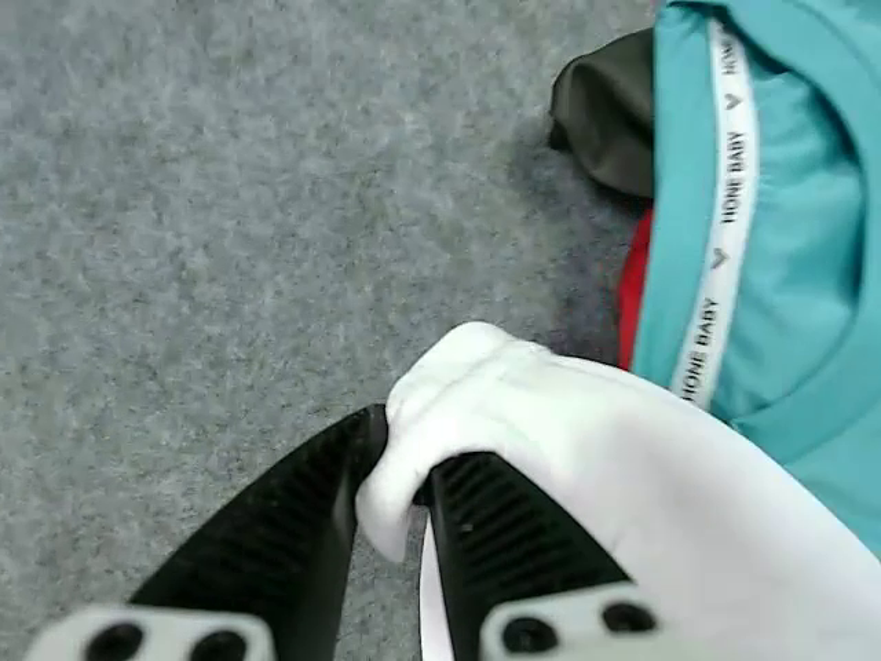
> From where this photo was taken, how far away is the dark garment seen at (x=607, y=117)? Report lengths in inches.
7.8 in
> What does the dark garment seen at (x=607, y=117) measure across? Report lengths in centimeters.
3.0 cm
